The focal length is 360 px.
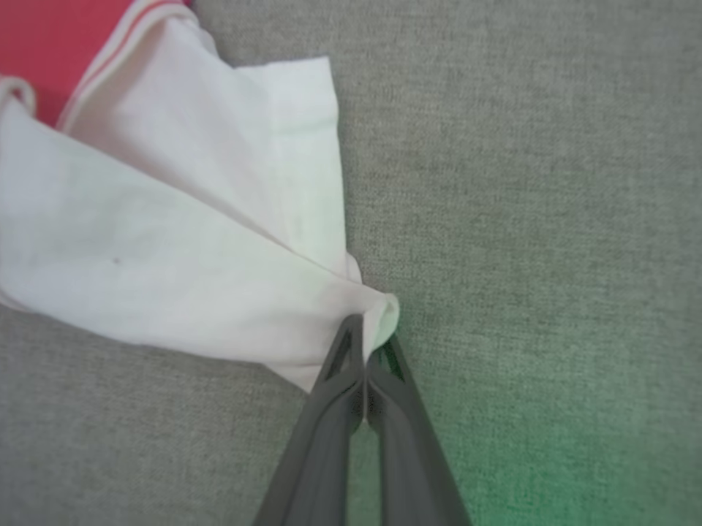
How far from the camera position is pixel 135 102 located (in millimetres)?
105

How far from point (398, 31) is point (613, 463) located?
0.136 metres

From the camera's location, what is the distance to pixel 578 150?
0.100m

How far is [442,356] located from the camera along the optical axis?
0.303ft

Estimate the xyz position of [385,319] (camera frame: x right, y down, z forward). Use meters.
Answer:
(0.009, 0.014, 0.089)

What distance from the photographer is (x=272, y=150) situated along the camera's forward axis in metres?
0.099

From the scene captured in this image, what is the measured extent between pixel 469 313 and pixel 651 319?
1.79 inches

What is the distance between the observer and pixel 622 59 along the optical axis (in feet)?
0.345

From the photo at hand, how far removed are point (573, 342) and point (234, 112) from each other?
0.107 m

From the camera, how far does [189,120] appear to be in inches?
4.02

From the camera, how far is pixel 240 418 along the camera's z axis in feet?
0.324

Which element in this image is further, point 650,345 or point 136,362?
point 136,362

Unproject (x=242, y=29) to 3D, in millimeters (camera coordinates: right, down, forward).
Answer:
(-36, -78, 126)

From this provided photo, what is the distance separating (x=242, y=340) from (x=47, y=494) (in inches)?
3.25

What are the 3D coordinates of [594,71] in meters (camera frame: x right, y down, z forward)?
(0.071, -0.056, 0.105)

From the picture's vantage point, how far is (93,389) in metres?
0.107

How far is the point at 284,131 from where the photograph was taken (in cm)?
10.0

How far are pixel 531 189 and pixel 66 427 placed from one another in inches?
6.05

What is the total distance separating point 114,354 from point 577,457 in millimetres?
131
